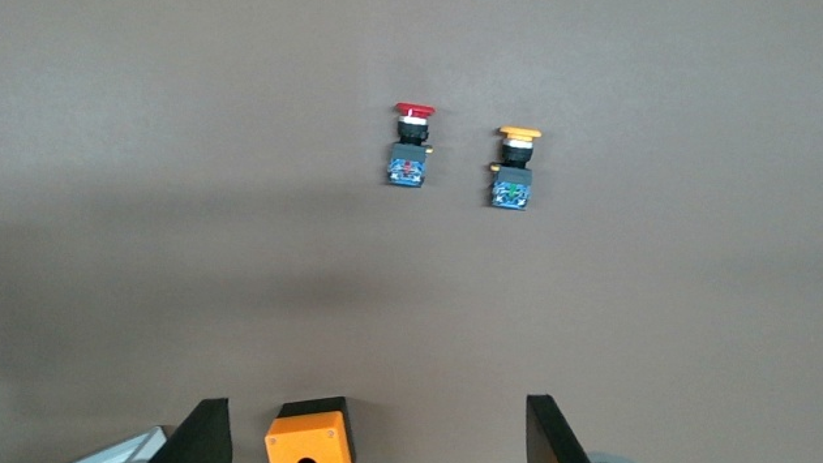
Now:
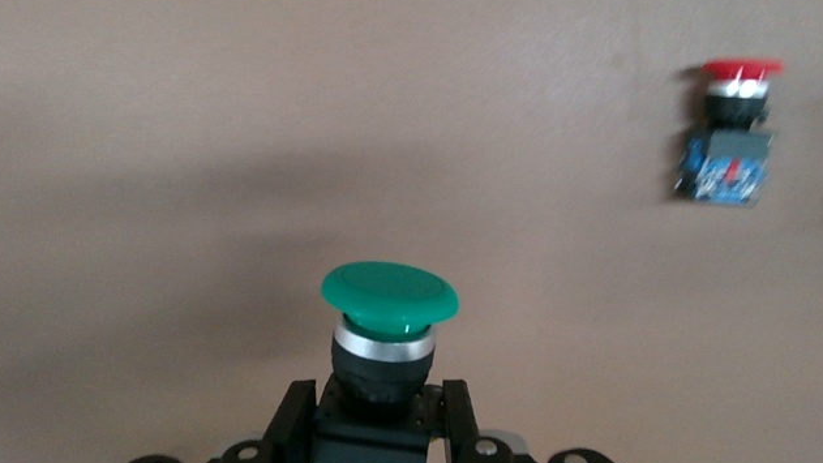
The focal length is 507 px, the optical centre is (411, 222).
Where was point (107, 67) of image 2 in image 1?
[50, 73]
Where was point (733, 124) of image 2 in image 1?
[409, 140]
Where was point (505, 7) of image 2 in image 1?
[289, 61]
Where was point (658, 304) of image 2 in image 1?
[380, 249]
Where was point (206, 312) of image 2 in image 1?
[100, 232]
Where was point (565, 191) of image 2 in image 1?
[323, 173]
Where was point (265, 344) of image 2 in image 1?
[136, 257]
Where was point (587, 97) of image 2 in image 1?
[336, 118]
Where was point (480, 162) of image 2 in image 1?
[273, 151]
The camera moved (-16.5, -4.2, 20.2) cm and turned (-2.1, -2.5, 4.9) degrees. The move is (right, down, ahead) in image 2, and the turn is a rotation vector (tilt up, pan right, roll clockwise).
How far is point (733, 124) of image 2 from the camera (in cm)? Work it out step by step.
In image 1: (409, 140)
Lens distortion: small
With the camera's turn undone = (409, 140) rotated by (2.1, 2.5, -4.9) degrees = (423, 120)
Shift in x = 423 - 733 = -310 px
Pixels from centre = 423 - 411 = 12 px
Depth = (focal length · move right - pixels from centre · move ahead) / shift = (507 · (-16.5) - 12 · 20.2) / (-310) = (-8365.5 - 242.4) / (-310) = -8607.9 / (-310) = 27.8 cm
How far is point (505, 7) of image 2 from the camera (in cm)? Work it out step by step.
In image 1: (289, 61)
Lens distortion: small
With the camera's turn undone = (289, 61) rotated by (2.1, 2.5, -4.9) degrees = (297, 52)
Shift in x = 297 - 505 = -208 px
Pixels from centre = 297 - 411 = -114 px
Depth = (focal length · move right - pixels from centre · move ahead) / shift = (507 · (-16.5) - (-114) · 20.2) / (-208) = (-8365.5 - (-2302.8)) / (-208) = -6062.7 / (-208) = 29.1 cm
